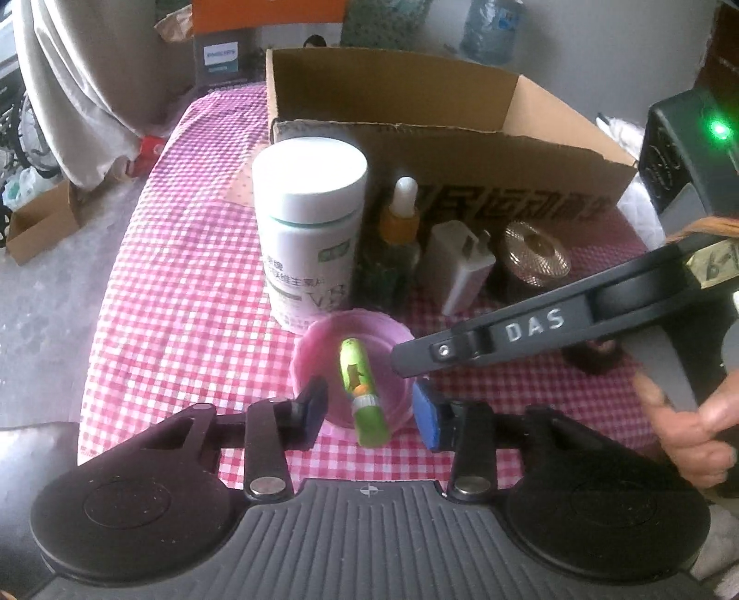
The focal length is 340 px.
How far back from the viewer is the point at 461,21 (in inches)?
46.78

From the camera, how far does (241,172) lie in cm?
29.6

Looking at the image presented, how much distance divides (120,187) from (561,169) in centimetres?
129.6

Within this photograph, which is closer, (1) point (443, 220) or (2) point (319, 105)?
(1) point (443, 220)

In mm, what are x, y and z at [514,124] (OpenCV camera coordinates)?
(182, -227, 371)

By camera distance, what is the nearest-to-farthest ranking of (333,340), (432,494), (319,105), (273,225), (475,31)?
(432,494)
(273,225)
(333,340)
(319,105)
(475,31)

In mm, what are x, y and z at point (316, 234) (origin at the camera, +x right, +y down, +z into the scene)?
(-23, -29, 142)

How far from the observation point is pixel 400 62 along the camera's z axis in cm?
30.2

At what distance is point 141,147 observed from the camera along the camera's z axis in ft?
2.91

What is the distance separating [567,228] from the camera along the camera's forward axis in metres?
0.27

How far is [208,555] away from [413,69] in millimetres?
405

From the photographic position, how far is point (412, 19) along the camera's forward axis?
1.17m

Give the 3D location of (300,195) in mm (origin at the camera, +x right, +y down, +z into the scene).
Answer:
(-27, -41, 126)

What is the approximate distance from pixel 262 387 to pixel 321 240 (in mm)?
92

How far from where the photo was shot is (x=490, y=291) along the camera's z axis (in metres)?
0.25

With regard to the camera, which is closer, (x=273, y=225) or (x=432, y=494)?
(x=432, y=494)

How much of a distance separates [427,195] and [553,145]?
0.305ft

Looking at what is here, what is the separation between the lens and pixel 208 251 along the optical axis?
0.775 ft

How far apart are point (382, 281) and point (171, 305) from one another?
0.465 ft

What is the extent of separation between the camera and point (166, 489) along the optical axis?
52 millimetres

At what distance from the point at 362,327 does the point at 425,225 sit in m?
0.09

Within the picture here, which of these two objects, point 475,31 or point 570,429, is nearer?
point 570,429

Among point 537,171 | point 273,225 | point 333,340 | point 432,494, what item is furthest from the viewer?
point 537,171
